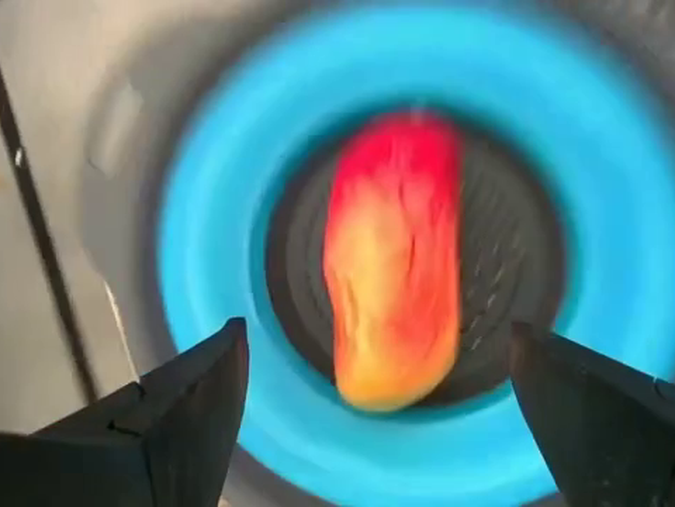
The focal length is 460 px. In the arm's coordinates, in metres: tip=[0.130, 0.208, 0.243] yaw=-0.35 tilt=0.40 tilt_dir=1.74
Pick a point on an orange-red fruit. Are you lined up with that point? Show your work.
Orange-red fruit: pixel (394, 261)
Spot straight below the gripper: (397, 306)
Gap right in the picture: about -0.001 m
Gap up in the picture: about 0.018 m
Picture right, in the arm's axes = (cos(yaw), sin(yaw)) = (cos(-0.35), sin(-0.35)) = (0.939, -0.343)
Picture up, in the arm's axes = (-sin(yaw), cos(yaw)) = (0.343, 0.939)
Move = gap right * picture right + gap up * picture up = -0.001 * (0.939, -0.343) + 0.018 * (0.343, 0.939) = (0.005, 0.017) m
Goal = tip + move = (0.130, 0.208) + (0.005, 0.017) = (0.135, 0.225) m
Length of the move = sqrt(0.005^2 + 0.017^2) = 0.018 m
Lined up (within 0.02 m)? 0.018 < 0.02, so yes
